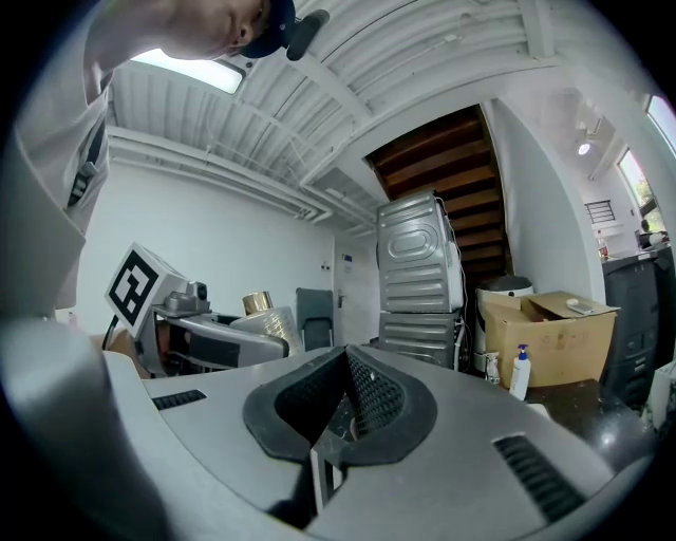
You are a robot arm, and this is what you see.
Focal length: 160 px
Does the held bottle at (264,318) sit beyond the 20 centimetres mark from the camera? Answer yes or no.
no
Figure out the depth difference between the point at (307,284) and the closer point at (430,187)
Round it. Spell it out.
eighty centimetres
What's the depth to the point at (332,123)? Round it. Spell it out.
one hundred twenty-four centimetres
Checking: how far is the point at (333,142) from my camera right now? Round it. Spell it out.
one hundred forty-six centimetres
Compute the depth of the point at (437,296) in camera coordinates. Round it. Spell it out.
eighty-five centimetres
